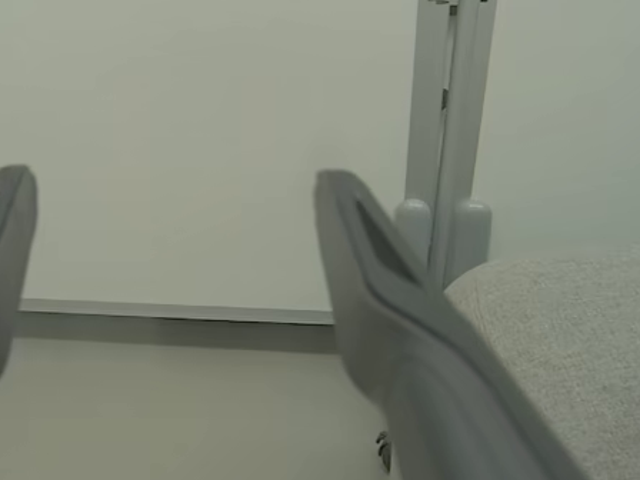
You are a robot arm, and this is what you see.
### What depth does the camera see the spot at (460, 126) at (centimeters)?
81.8 cm

### depth check: the spot at (440, 396) vs the spot at (549, 90), which is farther
The spot at (549, 90)

### The spot at (379, 286) or the spot at (292, 300): which one is nearer the camera?
The spot at (379, 286)

### Which is nearer to us in this shot, the spot at (450, 15) or the spot at (389, 250)?
The spot at (389, 250)

